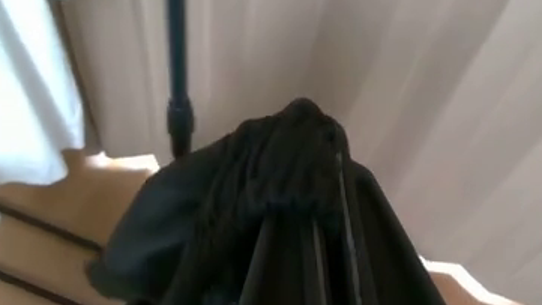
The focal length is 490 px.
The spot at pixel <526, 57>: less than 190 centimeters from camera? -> yes
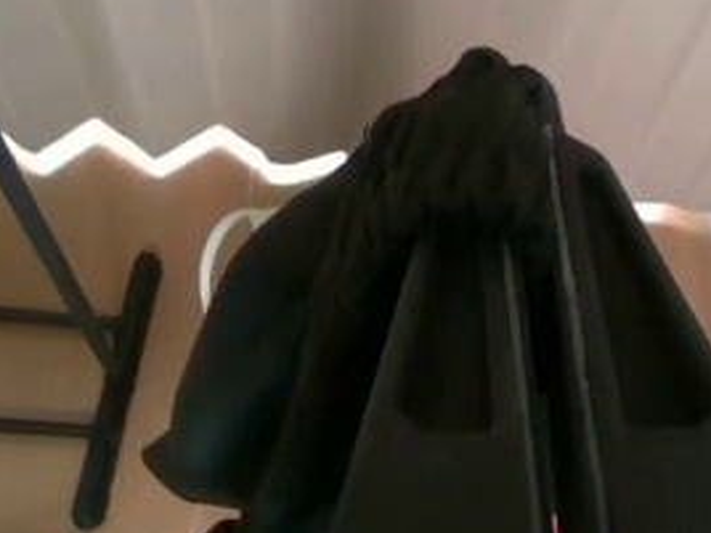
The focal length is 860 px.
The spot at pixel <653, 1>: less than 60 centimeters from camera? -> no
